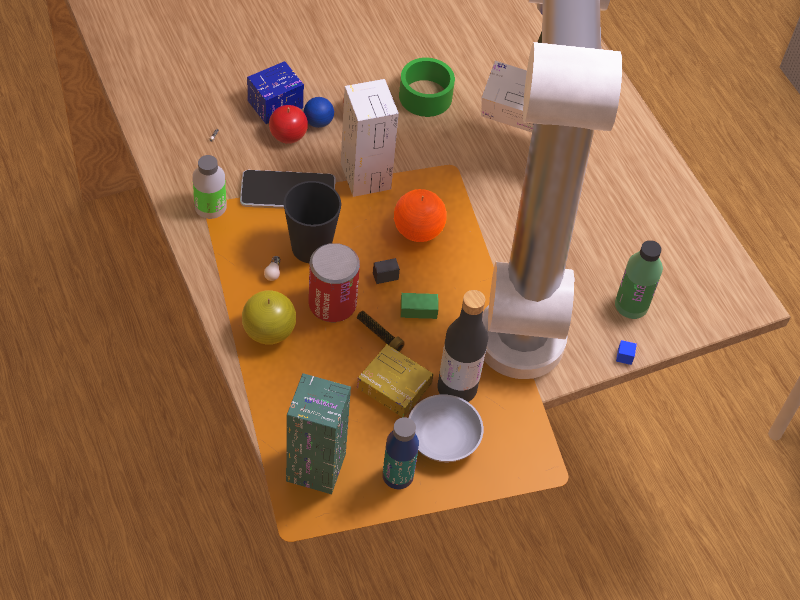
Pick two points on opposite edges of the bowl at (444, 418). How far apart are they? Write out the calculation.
Physical span ~ 10.1 cm
Edge pixels: (438, 395), (457, 460)
Span in the image = sqrt((457 - 438)**2 + (460 - 395)**2) = 68 px
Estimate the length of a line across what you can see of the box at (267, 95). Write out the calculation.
Physical span ~ 9.6 cm
Edge pixels: (250, 103), (301, 81)
Span in the image = sqrt((301 - 250)**2 + (103 - 81)**2) = 56 px
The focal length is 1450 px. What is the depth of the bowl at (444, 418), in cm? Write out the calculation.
Depth = focal length * physical span / span in the image = 1450 * 10.1 / 68 = 215.4 cm
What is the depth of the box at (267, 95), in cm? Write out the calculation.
Depth = focal length * physical span / span in the image = 1450 * 9.6 / 56 = 248.6 cm
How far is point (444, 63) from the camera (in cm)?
247.3
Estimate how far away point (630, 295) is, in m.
2.213
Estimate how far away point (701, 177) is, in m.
3.421
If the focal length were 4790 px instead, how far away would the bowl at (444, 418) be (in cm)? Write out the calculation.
Depth = focal length * physical span / span in the image = 4790 * 10.1 / 68 = 711.5 cm
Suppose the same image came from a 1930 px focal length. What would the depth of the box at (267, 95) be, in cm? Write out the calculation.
Depth = focal length * physical span / span in the image = 1930 * 9.6 / 56 = 330.9 cm
